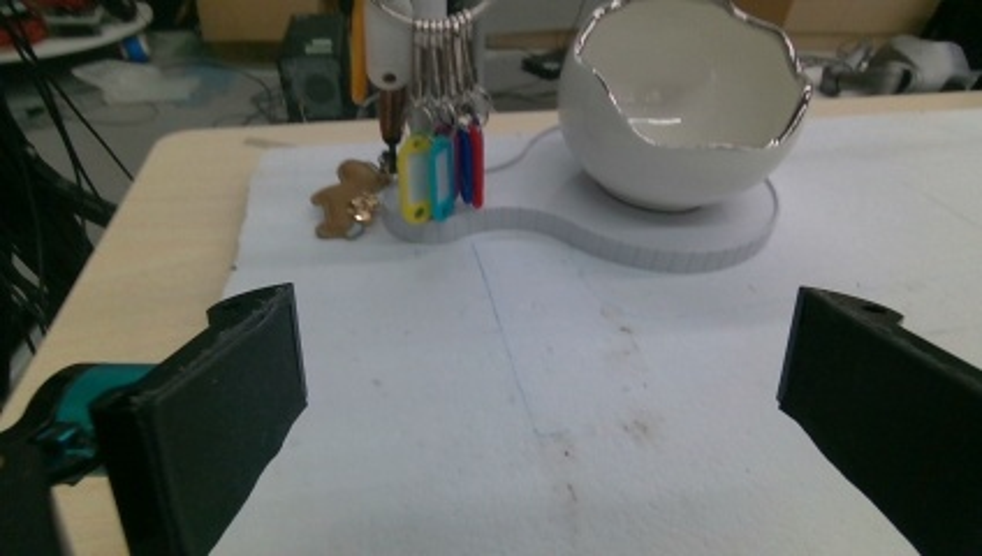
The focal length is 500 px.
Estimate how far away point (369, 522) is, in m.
0.175
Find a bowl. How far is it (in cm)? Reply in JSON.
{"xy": [682, 110], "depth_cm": 33.3}
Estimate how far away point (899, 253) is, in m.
0.306
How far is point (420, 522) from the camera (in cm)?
17.5
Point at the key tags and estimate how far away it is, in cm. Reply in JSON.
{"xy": [443, 174], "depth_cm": 26.5}
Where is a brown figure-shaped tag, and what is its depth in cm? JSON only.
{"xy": [346, 202], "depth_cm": 29.9}
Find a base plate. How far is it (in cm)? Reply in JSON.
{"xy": [649, 239], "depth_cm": 28.3}
